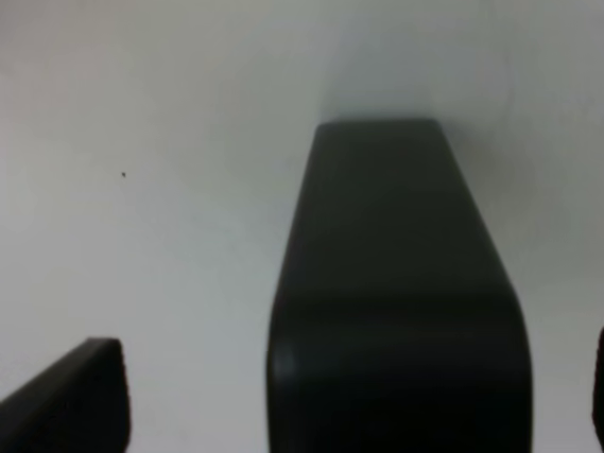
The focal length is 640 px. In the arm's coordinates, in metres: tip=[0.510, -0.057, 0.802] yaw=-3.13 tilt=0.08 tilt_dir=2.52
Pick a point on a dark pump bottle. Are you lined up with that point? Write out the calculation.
Dark pump bottle: pixel (398, 295)
Going straight down, the gripper lands at: (339, 213)
Error right in the picture: about 0.001 m
Error up in the picture: about 0.032 m (as if seen from straight overhead; perspective puts the point's pixel below the landing spot)
Picture right, in the arm's axes = (cos(yaw), sin(yaw)) = (cos(-3.13), sin(-3.13)) = (-1.000, -0.012)
Picture up, in the arm's axes = (-sin(yaw), cos(yaw)) = (0.012, -1.000)
Move = error right * picture right + error up * picture up = 0.001 * (-1.000, -0.012) + 0.032 * (0.012, -1.000) = (-0.001, -0.032) m
Goal = tip + move = (0.510, -0.057) + (-0.001, -0.032) = (0.509, -0.089) m
Distance to move = sqrt((-0.001)^2 + (-0.032)^2) = 0.032 m
Lined up (within 0.02 m)? 0.032 >= 0.02, so no
